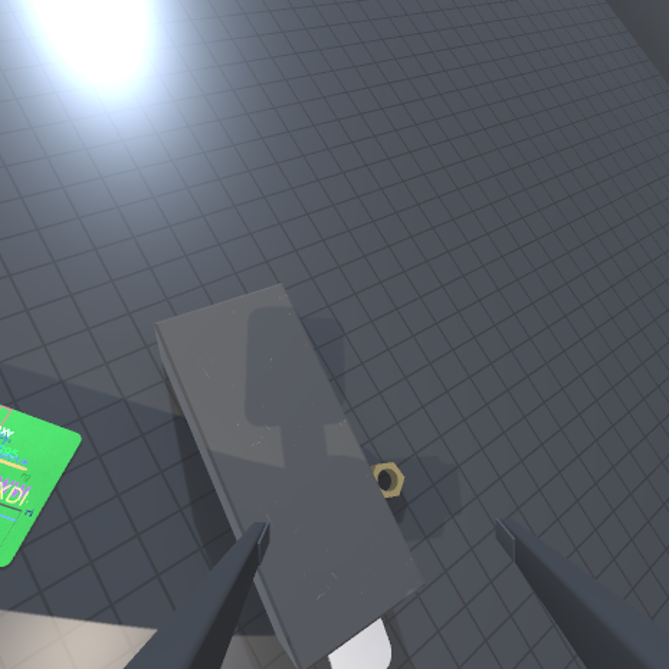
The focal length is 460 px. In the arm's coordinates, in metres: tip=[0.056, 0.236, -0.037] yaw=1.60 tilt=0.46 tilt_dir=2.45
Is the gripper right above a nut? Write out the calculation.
Nut: pixel (394, 478)
Going straight down, the gripper lands at: (350, 525)
Offset right in the picture ~ 0.039 m
Offset up in the picture ~ 0.019 m
Picture right, in the arm's axes = (cos(yaw), sin(yaw)) = (cos(1.60), sin(1.60)) = (-0.029, 1.000)
Picture up, in the arm's axes = (-sin(yaw), cos(yaw)) = (-1.000, -0.029)
Move = offset right * picture right + offset up * picture up = 0.039 * (-0.029, 1.000) + 0.019 * (-1.000, -0.029) = (-0.020, 0.038) m
New position = tip + move = (0.056, 0.236) + (-0.020, 0.038) = (0.036, 0.274) m
Length of the move = sqrt((-0.020)**2 + 0.038**2) = 0.043 m
Lined up (within 0.02 m)? 0.043 >= 0.02, so no
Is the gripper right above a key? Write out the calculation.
Key: pixel (363, 659)
Going straight down, the gripper lands at: (350, 525)
Offset right in the picture ~ 0.020 m
Offset up in the picture ~ -0.057 m
Picture right, in the arm's axes = (cos(yaw), sin(yaw)) = (cos(1.60), sin(1.60)) = (-0.029, 1.000)
Picture up, in the arm's axes = (-sin(yaw), cos(yaw)) = (-1.000, -0.029)
Move = offset right * picture right + offset up * picture up = 0.020 * (-0.029, 1.000) + (-0.057) * (-1.000, -0.029) = (0.056, 0.022) m
New position = tip + move = (0.056, 0.236) + (0.056, 0.022) = (0.112, 0.258) m
Length of the move = sqrt(0.056**2 + 0.022**2) = 0.060 m
Lined up (within 0.02 m)? 0.060 >= 0.02, so no
